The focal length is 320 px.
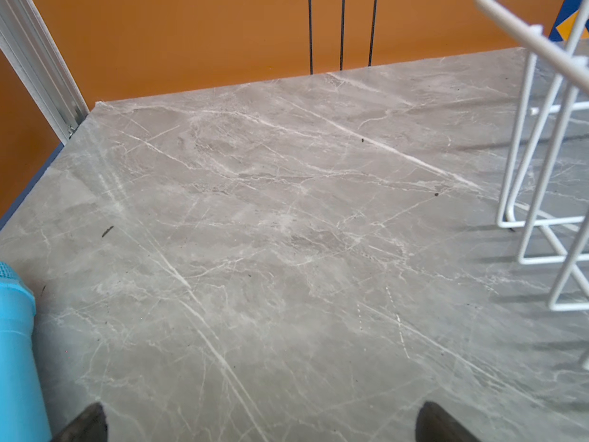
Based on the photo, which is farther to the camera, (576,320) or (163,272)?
(163,272)

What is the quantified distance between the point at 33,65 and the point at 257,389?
446 millimetres

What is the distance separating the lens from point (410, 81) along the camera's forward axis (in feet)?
1.203

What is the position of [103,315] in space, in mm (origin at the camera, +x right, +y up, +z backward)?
(-124, -57, -192)

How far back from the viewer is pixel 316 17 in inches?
15.38

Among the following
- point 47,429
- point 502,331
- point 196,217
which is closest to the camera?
point 47,429

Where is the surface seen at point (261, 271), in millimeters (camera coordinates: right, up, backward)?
(-23, -31, -209)

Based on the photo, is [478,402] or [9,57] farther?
[9,57]

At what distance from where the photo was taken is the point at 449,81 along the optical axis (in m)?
0.358

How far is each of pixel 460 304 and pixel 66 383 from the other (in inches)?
8.84

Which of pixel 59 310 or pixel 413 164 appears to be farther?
pixel 413 164

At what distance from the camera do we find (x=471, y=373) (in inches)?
6.31

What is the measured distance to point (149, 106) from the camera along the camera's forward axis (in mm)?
390

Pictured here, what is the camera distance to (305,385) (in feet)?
0.522

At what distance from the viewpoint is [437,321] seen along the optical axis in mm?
179

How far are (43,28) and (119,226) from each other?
29.6 centimetres

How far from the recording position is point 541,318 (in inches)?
6.98

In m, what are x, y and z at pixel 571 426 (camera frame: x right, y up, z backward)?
(0.116, -0.082, -0.144)

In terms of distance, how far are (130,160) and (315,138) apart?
0.607 ft

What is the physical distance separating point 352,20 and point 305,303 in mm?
339

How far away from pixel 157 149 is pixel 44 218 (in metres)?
0.118

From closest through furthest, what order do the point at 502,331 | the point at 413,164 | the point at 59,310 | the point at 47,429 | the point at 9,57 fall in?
1. the point at 47,429
2. the point at 502,331
3. the point at 59,310
4. the point at 413,164
5. the point at 9,57

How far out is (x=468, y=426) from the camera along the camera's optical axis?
0.475ft
